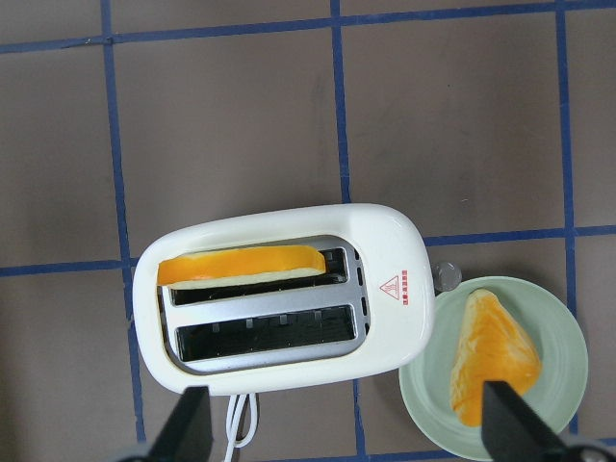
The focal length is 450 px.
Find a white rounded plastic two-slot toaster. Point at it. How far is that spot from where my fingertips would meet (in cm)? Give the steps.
Where the fingertips would meet: pixel (342, 392), depth ~ 16.0 cm
White rounded plastic two-slot toaster: pixel (353, 321), depth ~ 32.8 cm
Ahead = object depth - fingertip depth = 32.8 - 16.0 = 16.8 cm
Right of the fingertips ~ 2.0 cm
Down from the fingertips ~ 0.9 cm
Total distance = sqrt(ahead**2 + right**2 + down**2) = sqrt(16.8**2 + 2.0**2 + 0.9**2) = 16.9 cm
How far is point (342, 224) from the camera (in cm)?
32.2
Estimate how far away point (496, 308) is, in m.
0.453
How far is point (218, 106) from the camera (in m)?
0.478
